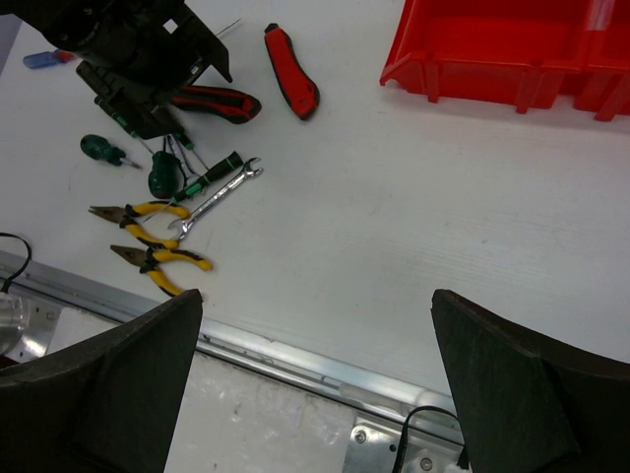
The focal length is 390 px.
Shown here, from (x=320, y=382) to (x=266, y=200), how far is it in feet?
0.69

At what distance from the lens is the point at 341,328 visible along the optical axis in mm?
394

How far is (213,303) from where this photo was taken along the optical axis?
0.45 meters

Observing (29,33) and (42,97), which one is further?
(29,33)

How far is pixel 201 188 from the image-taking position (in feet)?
1.56

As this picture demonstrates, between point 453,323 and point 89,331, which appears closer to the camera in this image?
point 453,323

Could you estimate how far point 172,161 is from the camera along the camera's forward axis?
0.50 m

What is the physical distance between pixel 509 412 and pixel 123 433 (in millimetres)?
91

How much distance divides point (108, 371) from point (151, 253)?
424 mm

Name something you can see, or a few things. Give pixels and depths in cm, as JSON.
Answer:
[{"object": "metal rail", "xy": [296, 350], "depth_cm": 40.3}]

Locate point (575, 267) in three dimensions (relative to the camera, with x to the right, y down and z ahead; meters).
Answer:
(0.228, 0.025, 0.341)

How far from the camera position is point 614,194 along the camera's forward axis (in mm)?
344

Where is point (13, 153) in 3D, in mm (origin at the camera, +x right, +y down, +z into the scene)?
(-496, -139, 619)

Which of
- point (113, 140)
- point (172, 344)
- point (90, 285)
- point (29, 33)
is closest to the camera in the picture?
point (172, 344)

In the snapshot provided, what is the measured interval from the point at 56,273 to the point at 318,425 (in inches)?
16.48

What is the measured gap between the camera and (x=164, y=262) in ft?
1.56

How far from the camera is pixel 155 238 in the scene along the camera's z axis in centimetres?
48.7

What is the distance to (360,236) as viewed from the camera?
16.09 inches
